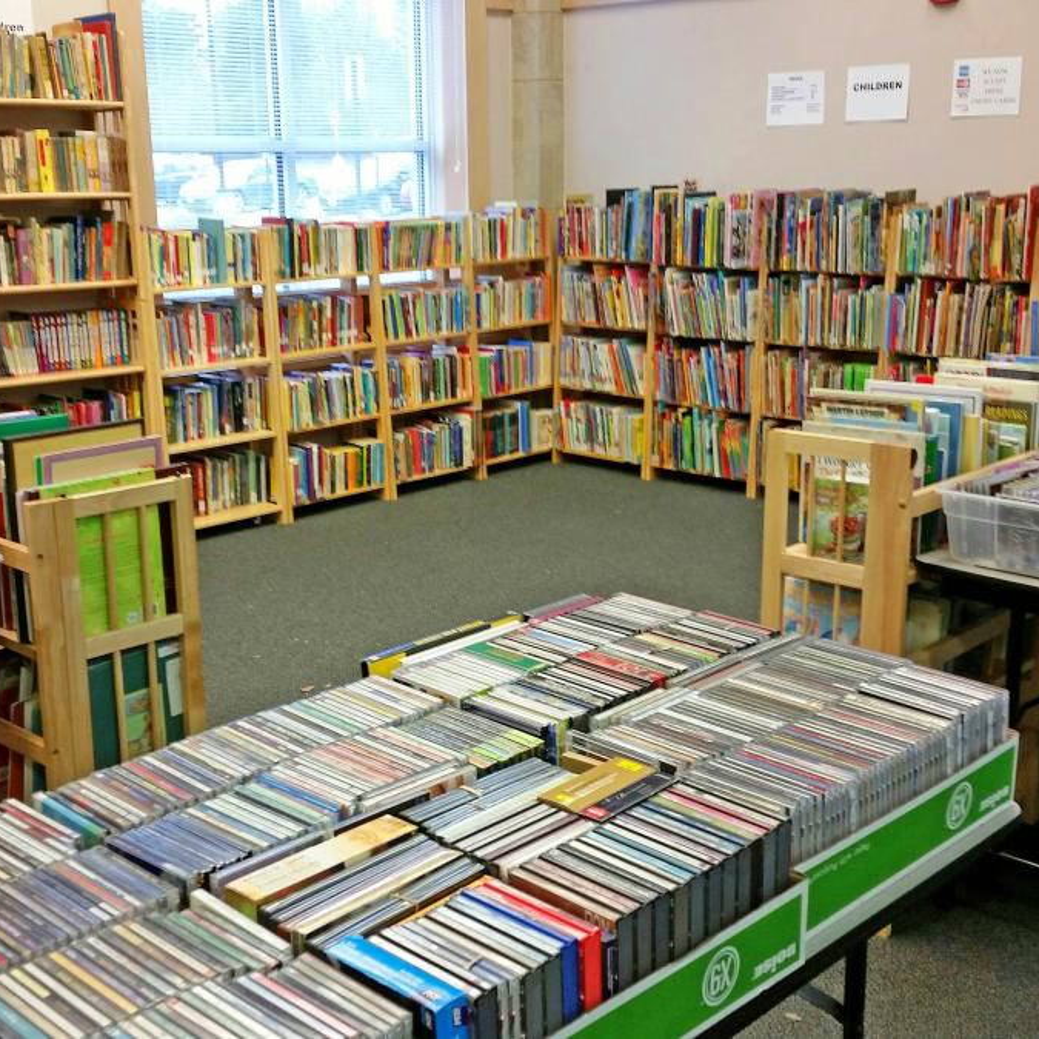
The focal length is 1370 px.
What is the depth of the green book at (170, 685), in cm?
289.5
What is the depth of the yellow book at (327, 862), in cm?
170.6
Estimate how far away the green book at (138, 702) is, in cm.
284.8
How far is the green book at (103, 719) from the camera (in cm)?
278.3
